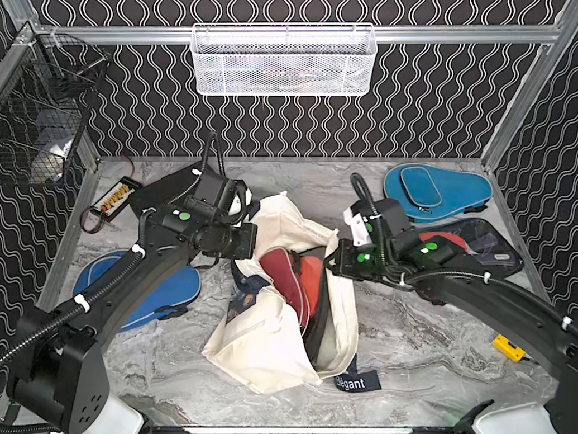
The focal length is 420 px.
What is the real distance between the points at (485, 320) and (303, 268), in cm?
43.5
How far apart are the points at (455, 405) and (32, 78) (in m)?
1.17
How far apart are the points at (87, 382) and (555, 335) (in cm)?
51.2
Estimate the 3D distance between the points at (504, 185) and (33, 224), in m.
1.25
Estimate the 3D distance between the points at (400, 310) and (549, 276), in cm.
38.6
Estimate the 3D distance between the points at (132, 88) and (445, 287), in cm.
89.3
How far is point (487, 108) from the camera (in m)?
1.13
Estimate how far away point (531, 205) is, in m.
1.08
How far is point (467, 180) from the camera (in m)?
1.13
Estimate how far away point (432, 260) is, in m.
0.59
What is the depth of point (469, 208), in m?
1.09
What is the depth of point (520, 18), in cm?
94.3
